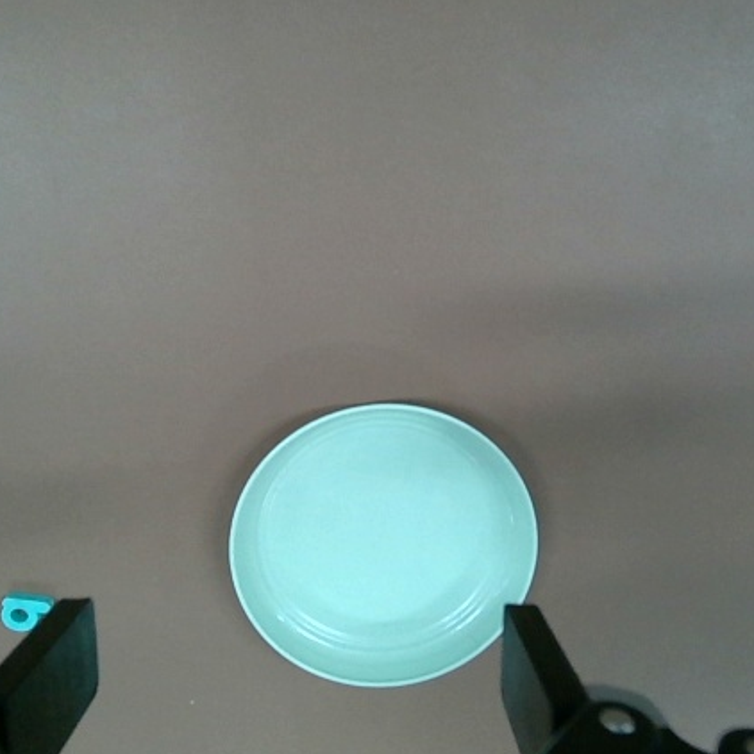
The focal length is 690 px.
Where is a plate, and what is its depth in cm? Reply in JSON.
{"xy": [385, 542], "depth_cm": 46.3}
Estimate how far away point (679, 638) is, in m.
0.490
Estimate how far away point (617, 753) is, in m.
0.097
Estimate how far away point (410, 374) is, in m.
0.442
